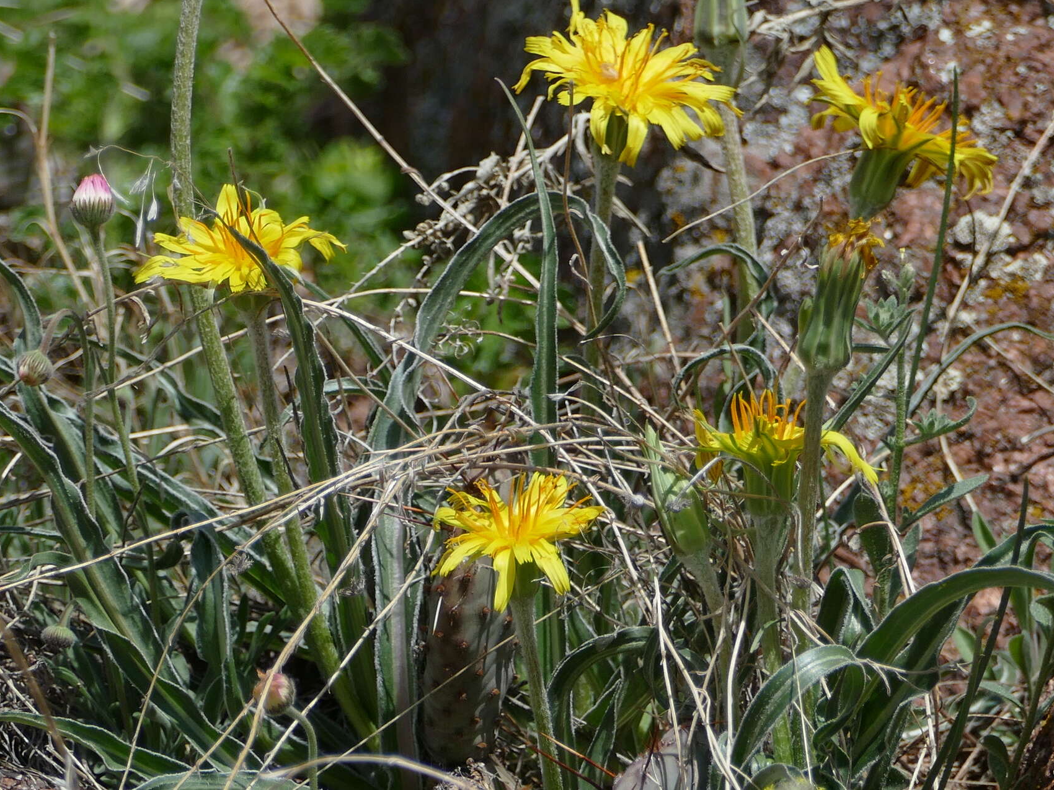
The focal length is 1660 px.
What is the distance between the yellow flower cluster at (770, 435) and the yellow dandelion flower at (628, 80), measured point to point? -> 89 mm.
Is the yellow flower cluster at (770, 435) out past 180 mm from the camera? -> Yes.
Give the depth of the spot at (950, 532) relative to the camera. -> 446 mm.
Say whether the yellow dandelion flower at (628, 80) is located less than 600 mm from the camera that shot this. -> Yes.
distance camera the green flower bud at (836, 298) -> 312 mm.
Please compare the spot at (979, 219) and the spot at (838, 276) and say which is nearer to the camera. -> The spot at (838, 276).
